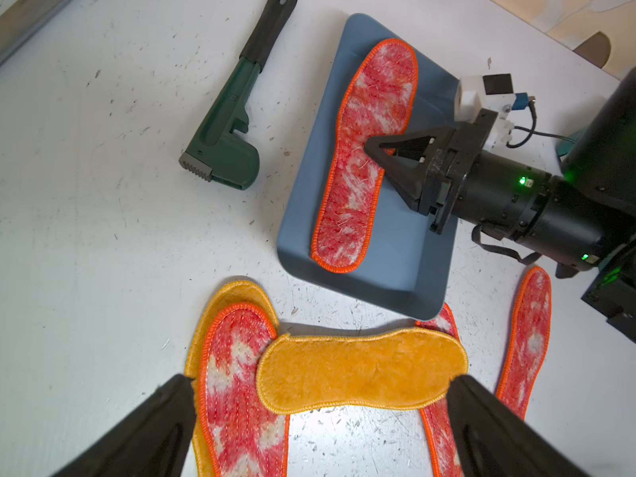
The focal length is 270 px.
- deeper object, the surface at (205, 262) vs the surface at (514, 278): the surface at (514, 278)
- deeper object, the surface at (225, 373) vs the surface at (308, 94): the surface at (308, 94)
- deeper object, the surface at (139, 102) vs the surface at (635, 184): the surface at (139, 102)
- the surface at (357, 418) depth (from camera): 278 mm
- the surface at (514, 278) → the surface at (635, 184) length: 253 mm
